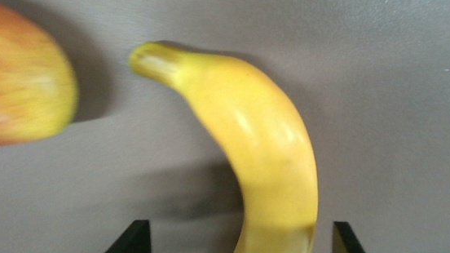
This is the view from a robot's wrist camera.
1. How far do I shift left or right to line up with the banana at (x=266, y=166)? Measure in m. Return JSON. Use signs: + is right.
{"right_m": 0.013}
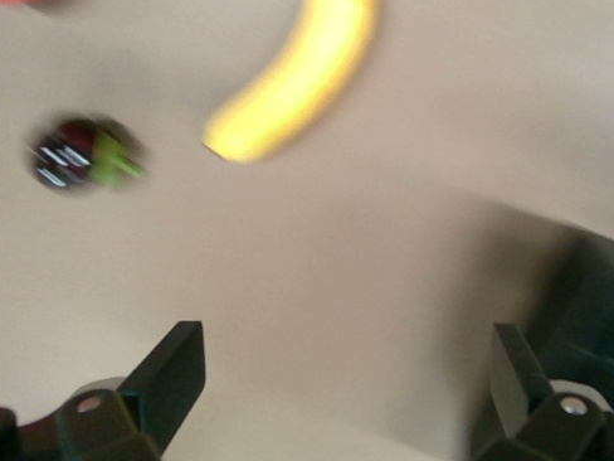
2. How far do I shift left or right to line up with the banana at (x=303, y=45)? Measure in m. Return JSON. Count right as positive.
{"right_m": -0.041}
